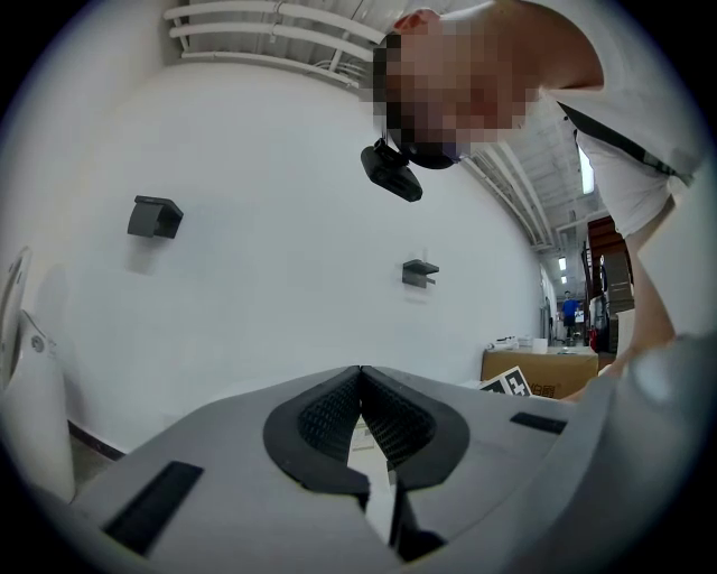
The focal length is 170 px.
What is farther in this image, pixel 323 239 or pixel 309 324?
pixel 323 239

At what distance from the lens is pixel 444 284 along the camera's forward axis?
1.06 meters

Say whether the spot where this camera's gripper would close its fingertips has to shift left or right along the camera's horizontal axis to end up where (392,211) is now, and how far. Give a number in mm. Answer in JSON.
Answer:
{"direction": "right", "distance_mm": 196}

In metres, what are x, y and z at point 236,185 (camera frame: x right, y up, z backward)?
(-0.536, 0.444, -0.586)

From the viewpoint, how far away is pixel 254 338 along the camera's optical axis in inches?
21.87

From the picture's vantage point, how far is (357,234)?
0.81 metres

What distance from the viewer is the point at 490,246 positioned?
5.120ft

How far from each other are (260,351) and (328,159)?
1.01 m

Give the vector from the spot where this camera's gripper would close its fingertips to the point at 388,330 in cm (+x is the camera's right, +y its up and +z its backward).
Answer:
(13.8, -16.5, -69.9)

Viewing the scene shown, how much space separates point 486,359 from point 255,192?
1.94m

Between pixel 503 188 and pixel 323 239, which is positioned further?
pixel 503 188

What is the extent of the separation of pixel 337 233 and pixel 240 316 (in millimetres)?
541

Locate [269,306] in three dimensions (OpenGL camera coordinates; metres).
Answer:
(-0.337, -0.079, -0.595)

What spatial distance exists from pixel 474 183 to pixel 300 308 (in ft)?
8.11

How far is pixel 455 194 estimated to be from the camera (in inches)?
54.14

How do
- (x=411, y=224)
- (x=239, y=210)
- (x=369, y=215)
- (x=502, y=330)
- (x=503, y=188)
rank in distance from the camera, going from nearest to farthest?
(x=239, y=210), (x=369, y=215), (x=411, y=224), (x=502, y=330), (x=503, y=188)

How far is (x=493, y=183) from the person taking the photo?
1867 mm

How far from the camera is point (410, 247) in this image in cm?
96.3

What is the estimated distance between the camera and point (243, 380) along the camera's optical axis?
1.678 ft

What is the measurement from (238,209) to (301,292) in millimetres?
449

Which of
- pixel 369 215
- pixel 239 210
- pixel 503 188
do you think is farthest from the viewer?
pixel 503 188

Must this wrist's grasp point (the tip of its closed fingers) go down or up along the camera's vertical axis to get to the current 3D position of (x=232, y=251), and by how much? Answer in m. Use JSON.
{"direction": "up", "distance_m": 0.186}

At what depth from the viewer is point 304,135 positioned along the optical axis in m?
0.77

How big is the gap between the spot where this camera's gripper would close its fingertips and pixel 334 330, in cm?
60.7

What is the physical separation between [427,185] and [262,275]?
132.4 cm

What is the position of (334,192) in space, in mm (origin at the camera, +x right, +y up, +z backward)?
(-123, 479, -795)
